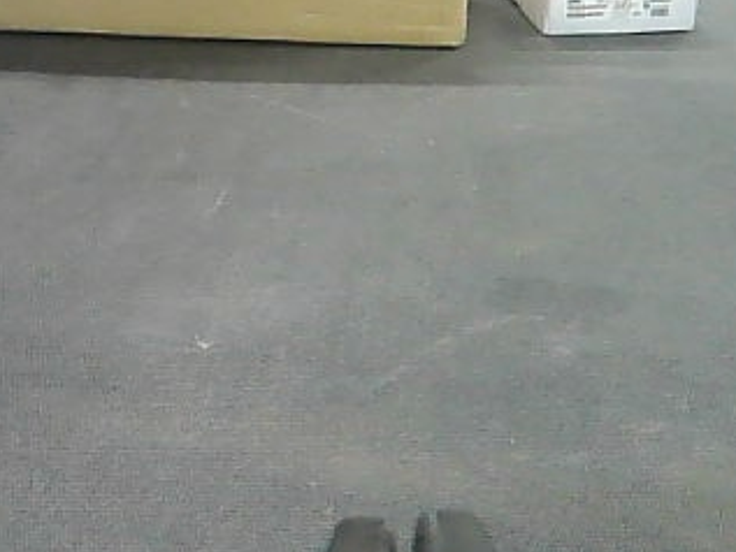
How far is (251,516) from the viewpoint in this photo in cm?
39.4

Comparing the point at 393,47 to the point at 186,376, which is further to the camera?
the point at 393,47

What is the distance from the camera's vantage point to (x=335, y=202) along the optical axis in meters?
0.661

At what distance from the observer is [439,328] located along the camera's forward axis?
0.519 m

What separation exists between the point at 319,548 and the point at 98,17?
0.734m

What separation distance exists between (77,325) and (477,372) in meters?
0.183

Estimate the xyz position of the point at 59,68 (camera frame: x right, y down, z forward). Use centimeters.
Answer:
(-24.5, -16.5, 93.0)

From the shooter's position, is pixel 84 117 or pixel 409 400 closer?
pixel 409 400

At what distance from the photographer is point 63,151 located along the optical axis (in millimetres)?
746

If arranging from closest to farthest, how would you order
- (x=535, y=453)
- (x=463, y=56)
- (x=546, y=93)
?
1. (x=535, y=453)
2. (x=546, y=93)
3. (x=463, y=56)

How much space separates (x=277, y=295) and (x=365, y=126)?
0.895ft

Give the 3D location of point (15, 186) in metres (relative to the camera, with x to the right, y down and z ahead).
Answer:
(-0.208, -0.052, 0.688)

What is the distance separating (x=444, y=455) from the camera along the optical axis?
1.394 feet

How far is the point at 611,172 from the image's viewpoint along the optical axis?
0.710 meters

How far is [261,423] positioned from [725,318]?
0.738 feet

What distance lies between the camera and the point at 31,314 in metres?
0.534

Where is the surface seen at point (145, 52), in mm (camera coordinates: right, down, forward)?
(-187, -188, 979)

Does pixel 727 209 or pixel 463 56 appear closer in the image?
pixel 727 209

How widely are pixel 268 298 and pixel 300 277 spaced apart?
0.092 feet

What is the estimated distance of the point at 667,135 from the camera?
773 millimetres

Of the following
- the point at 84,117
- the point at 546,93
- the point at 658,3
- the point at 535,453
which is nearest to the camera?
the point at 535,453

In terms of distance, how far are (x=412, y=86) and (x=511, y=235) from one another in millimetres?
293

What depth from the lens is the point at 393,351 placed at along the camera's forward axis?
1.641 ft
